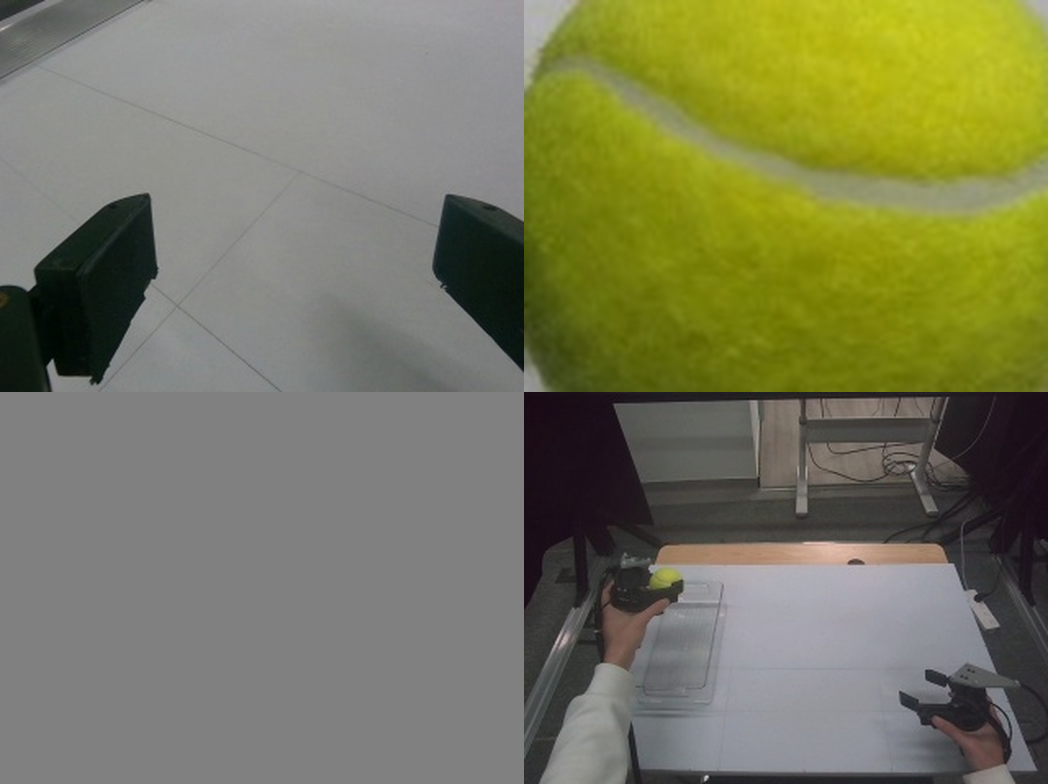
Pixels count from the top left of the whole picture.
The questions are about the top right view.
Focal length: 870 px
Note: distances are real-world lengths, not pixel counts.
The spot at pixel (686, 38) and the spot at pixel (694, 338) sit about 0.024 m from each other.
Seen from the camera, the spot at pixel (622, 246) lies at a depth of 0.070 m.
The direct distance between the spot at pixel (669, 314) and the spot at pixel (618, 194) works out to 0.010 m.
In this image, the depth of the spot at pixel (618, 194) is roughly 0.069 m.
